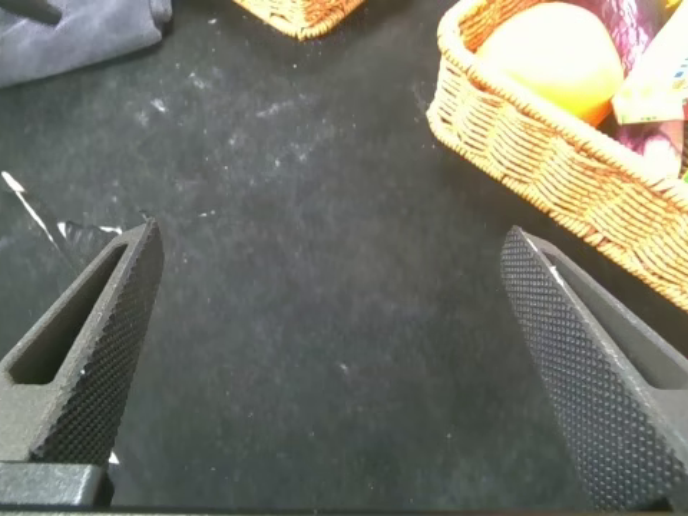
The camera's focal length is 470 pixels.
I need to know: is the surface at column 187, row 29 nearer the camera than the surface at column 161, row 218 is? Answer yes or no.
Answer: no
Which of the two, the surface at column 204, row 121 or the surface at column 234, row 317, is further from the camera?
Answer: the surface at column 204, row 121
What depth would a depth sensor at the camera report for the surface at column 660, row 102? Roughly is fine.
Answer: about 224 mm
